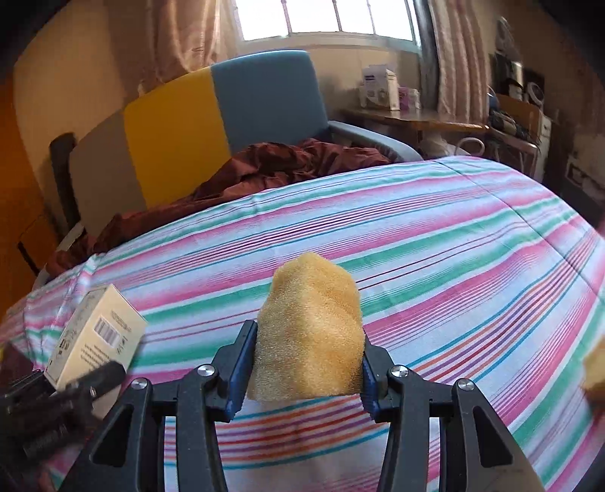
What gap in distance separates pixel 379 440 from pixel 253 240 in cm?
20.9

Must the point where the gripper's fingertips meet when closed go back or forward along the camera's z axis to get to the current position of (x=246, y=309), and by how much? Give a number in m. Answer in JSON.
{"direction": "forward", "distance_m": 0.042}

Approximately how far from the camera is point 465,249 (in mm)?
178

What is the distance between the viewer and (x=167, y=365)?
13.9 cm

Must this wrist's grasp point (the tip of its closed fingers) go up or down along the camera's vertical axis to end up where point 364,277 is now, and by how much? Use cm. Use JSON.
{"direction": "up", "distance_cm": 2.7}

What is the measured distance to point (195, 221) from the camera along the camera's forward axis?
0.296 meters

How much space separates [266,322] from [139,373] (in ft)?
0.428

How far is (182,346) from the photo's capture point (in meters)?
0.151

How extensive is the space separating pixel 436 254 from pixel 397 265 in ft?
0.136

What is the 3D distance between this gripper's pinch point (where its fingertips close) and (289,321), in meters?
0.046

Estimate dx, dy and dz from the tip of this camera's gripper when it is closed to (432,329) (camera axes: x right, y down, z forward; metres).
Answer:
(0.085, 0.006, 0.003)

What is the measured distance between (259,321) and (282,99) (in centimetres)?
82.6

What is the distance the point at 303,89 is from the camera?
0.660m

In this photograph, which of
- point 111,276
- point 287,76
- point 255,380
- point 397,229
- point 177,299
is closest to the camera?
point 255,380

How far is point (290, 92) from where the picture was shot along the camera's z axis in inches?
25.85

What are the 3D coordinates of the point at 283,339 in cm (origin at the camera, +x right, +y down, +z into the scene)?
(-0.7, 2.8, 8.3)

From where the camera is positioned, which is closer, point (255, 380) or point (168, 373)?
point (255, 380)

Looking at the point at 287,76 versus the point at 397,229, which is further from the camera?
the point at 287,76

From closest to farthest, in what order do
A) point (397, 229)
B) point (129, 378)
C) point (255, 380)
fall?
point (255, 380), point (129, 378), point (397, 229)

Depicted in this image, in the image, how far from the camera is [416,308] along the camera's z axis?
14.7cm

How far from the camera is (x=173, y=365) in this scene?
5.47 inches

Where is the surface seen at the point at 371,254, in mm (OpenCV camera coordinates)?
(61, -9, 194)

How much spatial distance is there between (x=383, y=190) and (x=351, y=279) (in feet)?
0.717

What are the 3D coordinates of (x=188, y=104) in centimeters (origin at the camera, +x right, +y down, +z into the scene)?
(-39.4, -56.2, 59.9)

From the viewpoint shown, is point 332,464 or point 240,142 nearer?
point 332,464

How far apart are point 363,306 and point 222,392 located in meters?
0.114

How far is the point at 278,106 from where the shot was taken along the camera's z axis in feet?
2.207
